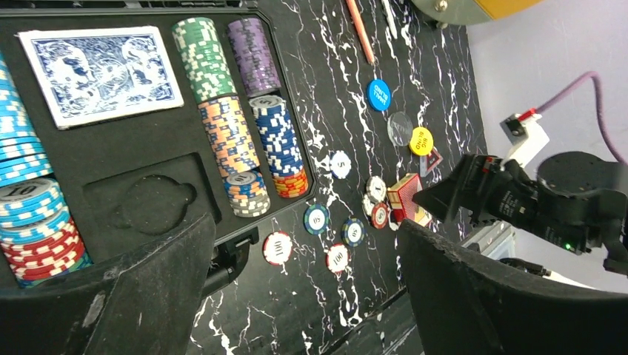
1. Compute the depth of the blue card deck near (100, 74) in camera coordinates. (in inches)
The camera is 9.2 in from the blue card deck near (100, 74).
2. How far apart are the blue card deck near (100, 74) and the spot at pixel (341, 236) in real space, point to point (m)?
Estimated: 0.334 m.
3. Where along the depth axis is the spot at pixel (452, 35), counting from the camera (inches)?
26.0 in or so.
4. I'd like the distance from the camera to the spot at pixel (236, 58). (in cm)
Maybe 30.4 cm.
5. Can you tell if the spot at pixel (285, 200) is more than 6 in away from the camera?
Yep.
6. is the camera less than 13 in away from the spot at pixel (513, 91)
Nope.
